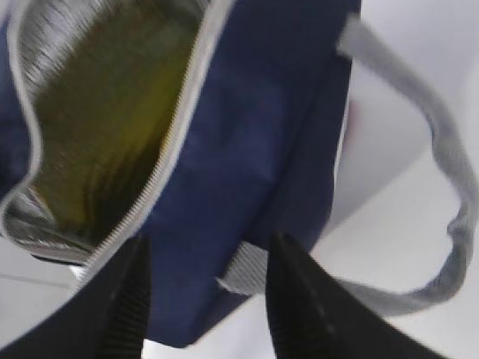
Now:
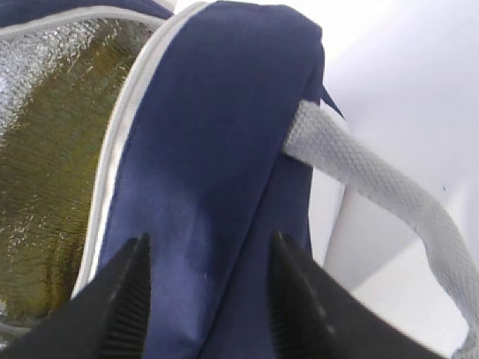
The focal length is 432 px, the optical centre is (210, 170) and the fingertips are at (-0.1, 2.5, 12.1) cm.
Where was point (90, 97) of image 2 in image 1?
[134, 39]
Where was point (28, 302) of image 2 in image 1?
[70, 218]
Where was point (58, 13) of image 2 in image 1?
out of view
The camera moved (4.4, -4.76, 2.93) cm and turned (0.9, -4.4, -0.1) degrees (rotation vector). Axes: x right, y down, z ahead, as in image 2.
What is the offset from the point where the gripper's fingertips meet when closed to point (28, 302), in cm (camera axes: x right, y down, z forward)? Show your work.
Same point in image 1: (70, 218)
Lens distortion: small
Corrected for the turn = (70, 218) rotated by (-0.9, 4.4, 0.1) degrees = (106, 224)
Parallax in x = 106 - 28 = 78 px
Pixels from centre = 106 - 210 = -104 px
Depth = (focal length * move right - pixels from centre * move ahead) / parallax = (432 * 4.4 - (-104) * 2.93) / 78 = (1900.8 - (-304.72)) / 78 = 2205.52 / 78 = 28.3 cm
Right of the camera ~ -11.7 cm
Down from the camera ~ 8.6 cm
From the fingertips = (right, down, depth) - fingertips = (-11.7, 8.6, 28.3) - (-0.1, 2.5, 12.1) = (-11.6, 6.1, 16.2) cm
Between the fingers? no
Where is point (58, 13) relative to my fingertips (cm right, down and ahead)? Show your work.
Same point in image 1: out of view, so can't triangulate
Depth ~ 19.7 cm
Right of the camera = (x - centre x) * depth / focal length = (58 - 210) * 19.7 / 432 = -6.9 cm
Down from the camera = (y - centre y) * depth / focal length = (13 - 170) * 19.7 / 432 = -7.2 cm
From the fingertips = (right, down, depth) - fingertips = (-6.9, -7.2, 19.7) - (-0.1, 2.5, 12.1) = (-6.8, -9.7, 7.6) cm
Between the fingers? no
